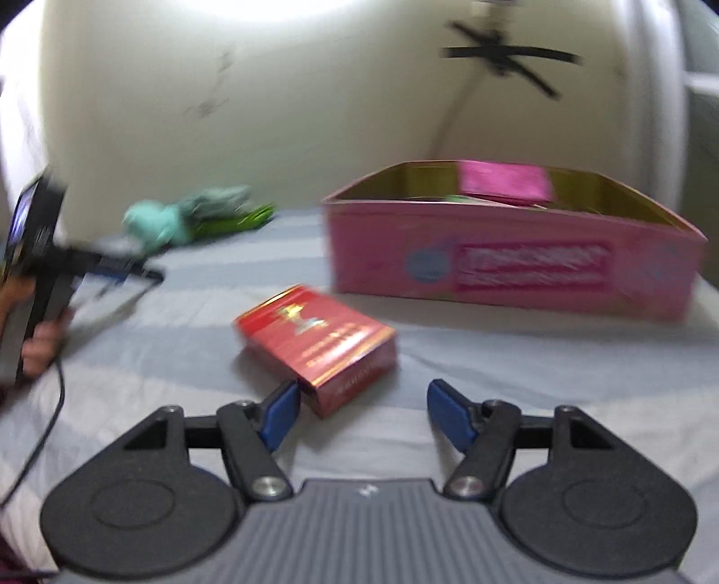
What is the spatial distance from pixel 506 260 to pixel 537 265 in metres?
0.021

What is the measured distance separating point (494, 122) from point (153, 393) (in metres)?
0.544

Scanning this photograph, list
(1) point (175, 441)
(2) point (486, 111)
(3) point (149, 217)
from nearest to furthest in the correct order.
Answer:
1. (1) point (175, 441)
2. (3) point (149, 217)
3. (2) point (486, 111)

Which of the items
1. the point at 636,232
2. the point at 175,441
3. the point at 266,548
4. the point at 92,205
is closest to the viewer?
the point at 266,548

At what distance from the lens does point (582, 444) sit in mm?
70

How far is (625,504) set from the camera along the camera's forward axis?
0.137ft

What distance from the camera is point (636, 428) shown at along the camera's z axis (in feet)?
0.319

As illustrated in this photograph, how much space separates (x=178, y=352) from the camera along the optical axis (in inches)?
6.69

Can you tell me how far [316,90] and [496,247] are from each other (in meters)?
0.424

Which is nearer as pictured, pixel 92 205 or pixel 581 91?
pixel 581 91

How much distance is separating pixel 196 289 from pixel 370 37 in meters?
0.448

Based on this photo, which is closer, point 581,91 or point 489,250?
point 489,250

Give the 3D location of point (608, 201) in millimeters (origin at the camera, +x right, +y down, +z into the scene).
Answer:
(312, -145, 339)

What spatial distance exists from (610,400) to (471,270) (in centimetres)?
12.3

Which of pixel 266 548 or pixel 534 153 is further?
pixel 534 153

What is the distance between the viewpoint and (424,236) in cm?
21.1

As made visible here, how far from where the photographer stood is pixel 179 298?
0.744 ft

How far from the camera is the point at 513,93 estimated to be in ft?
1.335

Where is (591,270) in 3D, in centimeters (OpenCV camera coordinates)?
(14.3, -2.7, 18.2)

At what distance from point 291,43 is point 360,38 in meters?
0.111

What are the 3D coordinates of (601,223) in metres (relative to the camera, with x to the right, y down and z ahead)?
(0.143, -0.054, 0.165)

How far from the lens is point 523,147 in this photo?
45.1cm

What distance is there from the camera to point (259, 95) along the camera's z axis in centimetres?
44.5
